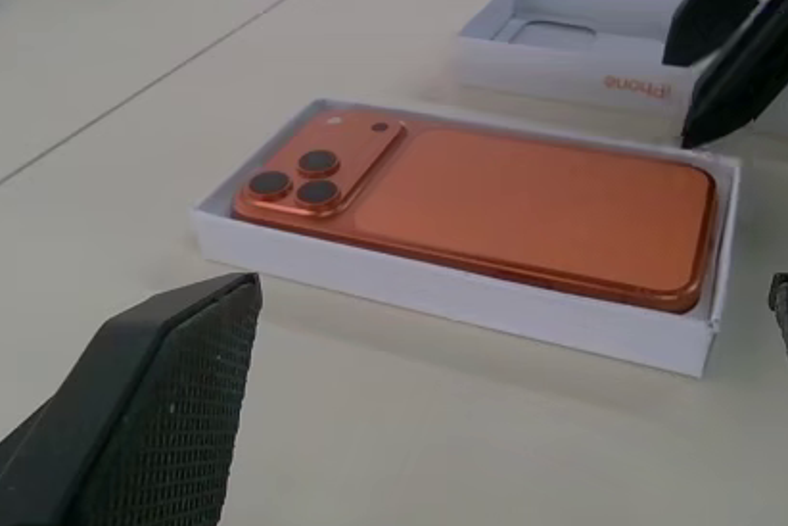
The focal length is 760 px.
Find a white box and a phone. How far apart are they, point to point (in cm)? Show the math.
White box: at (627, 333), depth ≈ 21.1 cm
Phone: at (602, 223), depth ≈ 23.9 cm
Difference in the image plane ≈ 3.1 cm
Depth difference = 23.9 - 21.1 = 2.8 cm
Straight-line distance = sqrt(difference in the image plane^2 + depth difference^2) = sqrt(3.1^2 + 2.8^2) = 4.2 cm
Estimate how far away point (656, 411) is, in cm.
20.4
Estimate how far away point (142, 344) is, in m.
0.073
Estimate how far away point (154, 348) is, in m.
0.072
